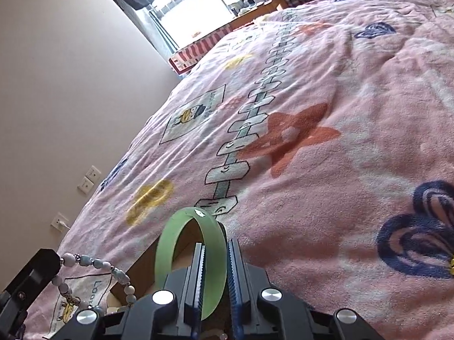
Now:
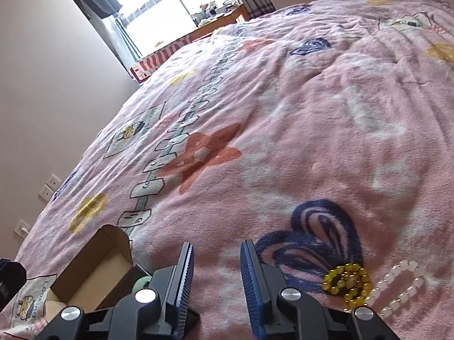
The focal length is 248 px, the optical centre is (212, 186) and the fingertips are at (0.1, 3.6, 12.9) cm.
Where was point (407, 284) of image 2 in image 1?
out of view
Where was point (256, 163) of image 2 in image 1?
[360, 143]
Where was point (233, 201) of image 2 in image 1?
[345, 183]
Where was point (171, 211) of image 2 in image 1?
[267, 197]
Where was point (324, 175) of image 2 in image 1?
[434, 156]
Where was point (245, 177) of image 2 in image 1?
[352, 158]
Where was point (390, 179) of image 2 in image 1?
out of view
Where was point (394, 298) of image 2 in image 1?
out of view
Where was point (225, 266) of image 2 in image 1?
[348, 257]
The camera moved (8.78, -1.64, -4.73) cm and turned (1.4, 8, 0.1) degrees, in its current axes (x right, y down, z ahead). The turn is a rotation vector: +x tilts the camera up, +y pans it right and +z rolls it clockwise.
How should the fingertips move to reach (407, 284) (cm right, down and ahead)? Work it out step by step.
Match in image 1: out of view, so can't triangulate
Depth ≈ 16.1 cm
Right of the camera ≈ 17.9 cm
Down from the camera ≈ 9.0 cm
Offset = (right, down, depth) - fingertips = (17.9, 9.0, 16.1) - (0.1, 3.6, 12.9) = (17.8, 5.4, 3.2) cm
Would the fingertips close on that exact spot? no
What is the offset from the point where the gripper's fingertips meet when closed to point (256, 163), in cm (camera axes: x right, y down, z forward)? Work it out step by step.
Match in image 1: (360, 143)
Lens distortion: too large to triangulate
Depth ≈ 34.5 cm
Right of the camera = (x - centre x) · depth / focal length = (256 - 212) · 34.5 / 248 = 6.1 cm
Down from the camera = (y - centre y) · depth / focal length = (163 - 186) · 34.5 / 248 = -3.2 cm
Offset = (right, down, depth) - fingertips = (6.1, -3.2, 34.5) - (0.1, 3.6, 12.9) = (6.0, -6.8, 21.6) cm
Would the fingertips close on that exact spot? no
